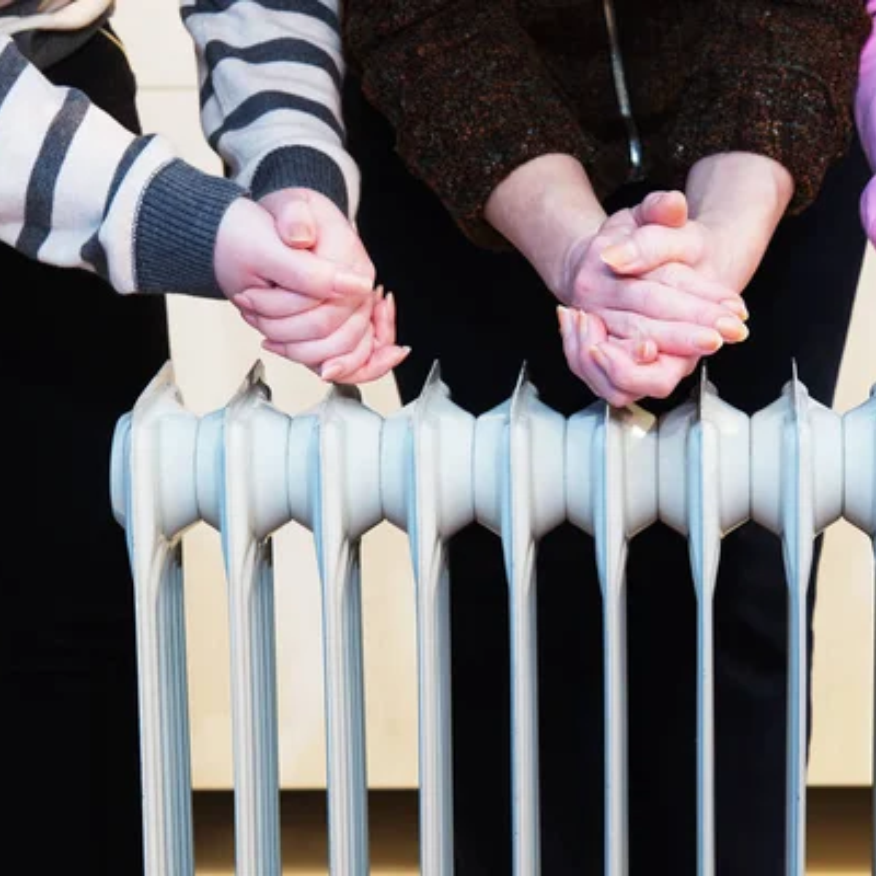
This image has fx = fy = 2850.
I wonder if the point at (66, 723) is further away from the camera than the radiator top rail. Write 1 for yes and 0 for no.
1
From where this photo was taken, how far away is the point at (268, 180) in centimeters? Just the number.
148
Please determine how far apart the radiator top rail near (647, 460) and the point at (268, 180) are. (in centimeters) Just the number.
25
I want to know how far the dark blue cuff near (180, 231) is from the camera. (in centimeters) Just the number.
143
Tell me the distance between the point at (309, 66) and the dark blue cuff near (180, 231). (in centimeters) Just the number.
14
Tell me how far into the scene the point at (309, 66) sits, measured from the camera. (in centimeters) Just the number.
152
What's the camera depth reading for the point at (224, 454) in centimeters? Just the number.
142
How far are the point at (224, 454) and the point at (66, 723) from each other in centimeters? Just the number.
33
